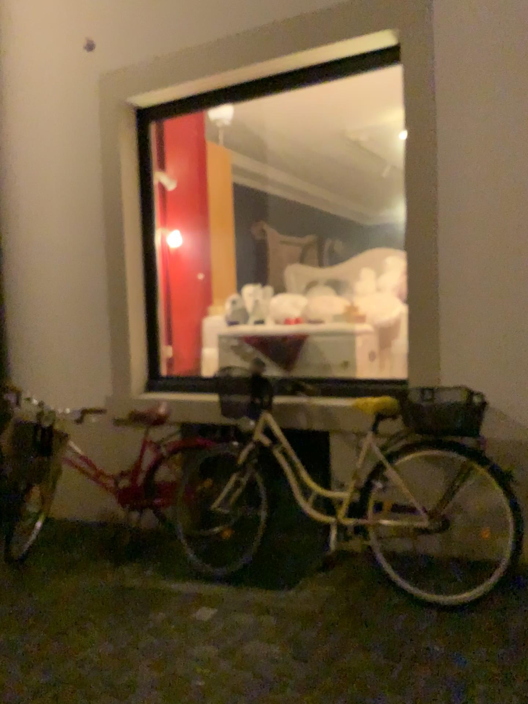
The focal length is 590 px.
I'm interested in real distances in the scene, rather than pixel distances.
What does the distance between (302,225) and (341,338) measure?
714mm

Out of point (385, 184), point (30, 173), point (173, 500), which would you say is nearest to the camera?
point (385, 184)

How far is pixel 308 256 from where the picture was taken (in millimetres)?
3572

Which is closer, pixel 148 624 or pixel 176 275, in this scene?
pixel 148 624

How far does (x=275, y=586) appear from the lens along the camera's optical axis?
2.93 m

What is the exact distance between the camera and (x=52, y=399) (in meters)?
4.32

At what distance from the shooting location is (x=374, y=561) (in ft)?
9.53

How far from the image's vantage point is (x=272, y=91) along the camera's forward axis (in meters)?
3.58

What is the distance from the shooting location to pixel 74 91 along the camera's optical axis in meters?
4.05

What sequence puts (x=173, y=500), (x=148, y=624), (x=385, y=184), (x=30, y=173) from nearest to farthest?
(x=148, y=624)
(x=385, y=184)
(x=173, y=500)
(x=30, y=173)

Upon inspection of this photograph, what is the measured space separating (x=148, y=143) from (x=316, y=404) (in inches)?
84.8

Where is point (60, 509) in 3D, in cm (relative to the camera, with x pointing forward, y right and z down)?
(417, -142, 115)

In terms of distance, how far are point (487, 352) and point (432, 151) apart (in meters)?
1.03

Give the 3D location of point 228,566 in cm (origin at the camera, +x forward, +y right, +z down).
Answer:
(311, -18, 116)

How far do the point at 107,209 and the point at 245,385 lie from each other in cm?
160

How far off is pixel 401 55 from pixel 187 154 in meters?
2.06

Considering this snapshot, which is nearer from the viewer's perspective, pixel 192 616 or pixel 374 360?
pixel 192 616

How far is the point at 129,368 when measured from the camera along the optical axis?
4.02 m

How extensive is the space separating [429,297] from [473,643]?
156cm

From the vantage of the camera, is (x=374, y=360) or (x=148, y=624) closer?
(x=148, y=624)

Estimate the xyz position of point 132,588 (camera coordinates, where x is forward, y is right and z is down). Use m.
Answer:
(3.05, -0.67, 1.25)

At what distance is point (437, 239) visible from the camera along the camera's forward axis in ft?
9.68

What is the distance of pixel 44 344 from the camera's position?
4.32 meters
